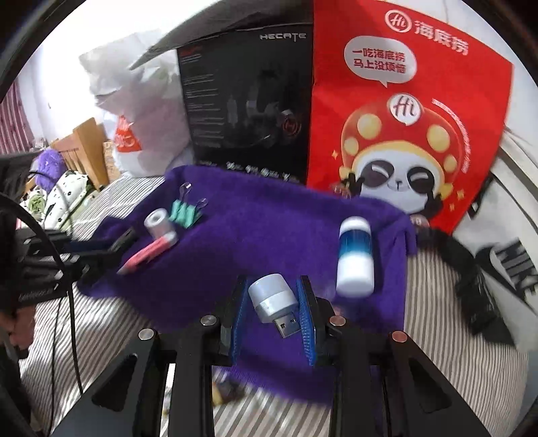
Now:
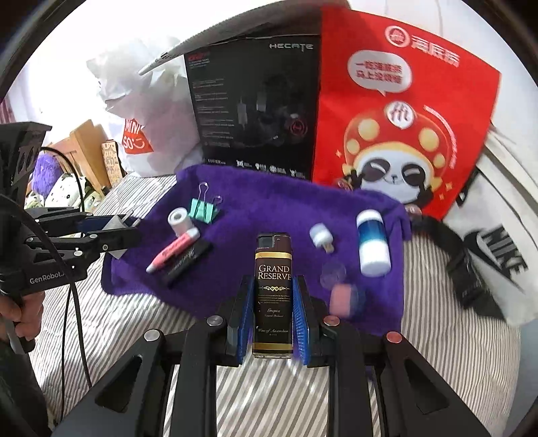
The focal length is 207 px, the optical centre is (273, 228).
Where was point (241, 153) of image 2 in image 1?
[232, 153]
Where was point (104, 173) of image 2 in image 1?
[104, 172]
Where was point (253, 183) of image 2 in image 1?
[241, 186]
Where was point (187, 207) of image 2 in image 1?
[168, 209]
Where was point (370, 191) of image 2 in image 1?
[370, 198]
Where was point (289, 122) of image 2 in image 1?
[281, 119]
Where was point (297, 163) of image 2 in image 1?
[291, 166]
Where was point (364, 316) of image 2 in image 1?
hidden
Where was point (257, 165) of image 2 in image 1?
[248, 168]
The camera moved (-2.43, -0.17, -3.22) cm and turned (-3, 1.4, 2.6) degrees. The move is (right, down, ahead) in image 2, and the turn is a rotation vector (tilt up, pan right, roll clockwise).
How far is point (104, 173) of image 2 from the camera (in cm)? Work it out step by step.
In image 1: (104, 172)
Lens distortion: too large to triangulate
Depth ~ 64.7 cm
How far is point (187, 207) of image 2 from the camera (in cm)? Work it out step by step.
In image 1: (168, 209)
Lens distortion: too large to triangulate
Depth ~ 30.1 cm
